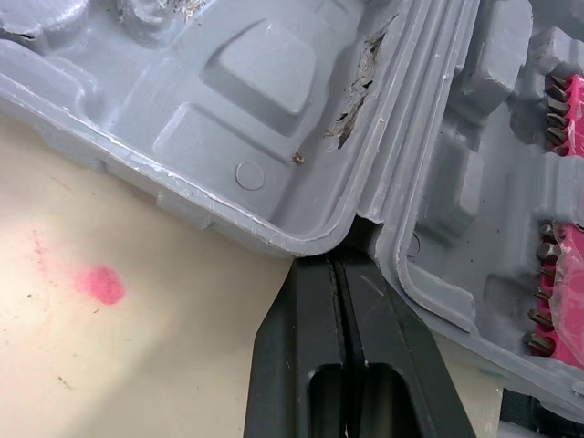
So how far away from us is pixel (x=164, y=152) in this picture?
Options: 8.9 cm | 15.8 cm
8.9 cm

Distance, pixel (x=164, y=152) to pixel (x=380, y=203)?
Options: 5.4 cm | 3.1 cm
5.4 cm

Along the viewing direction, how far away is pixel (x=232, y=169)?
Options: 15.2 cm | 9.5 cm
9.5 cm

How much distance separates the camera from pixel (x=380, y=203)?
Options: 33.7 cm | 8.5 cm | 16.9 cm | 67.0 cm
8.5 cm

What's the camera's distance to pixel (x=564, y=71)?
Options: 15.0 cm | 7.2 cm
15.0 cm

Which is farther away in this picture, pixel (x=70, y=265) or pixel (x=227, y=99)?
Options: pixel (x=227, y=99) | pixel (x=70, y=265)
pixel (x=227, y=99)

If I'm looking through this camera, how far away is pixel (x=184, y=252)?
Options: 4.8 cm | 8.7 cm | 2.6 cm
8.7 cm

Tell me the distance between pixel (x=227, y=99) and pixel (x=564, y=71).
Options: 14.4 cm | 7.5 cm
14.4 cm

